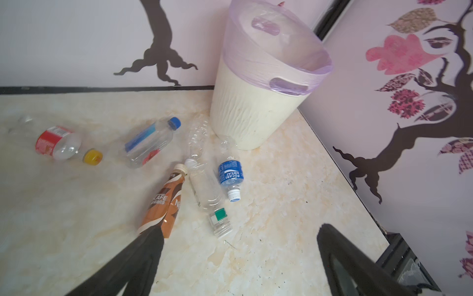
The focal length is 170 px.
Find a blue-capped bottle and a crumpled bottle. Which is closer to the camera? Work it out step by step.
Blue-capped bottle: at (149, 143), depth ≈ 39.6 cm
Crumpled bottle: at (198, 138), depth ≈ 50.5 cm
Comparison: 39.6 < 50.5
Answer: blue-capped bottle
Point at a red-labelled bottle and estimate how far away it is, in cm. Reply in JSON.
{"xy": [54, 143], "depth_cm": 31.5}
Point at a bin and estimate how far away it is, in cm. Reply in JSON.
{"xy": [250, 112], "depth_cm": 40.1}
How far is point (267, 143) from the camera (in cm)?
59.7
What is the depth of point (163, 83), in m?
0.58
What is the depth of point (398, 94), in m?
0.54
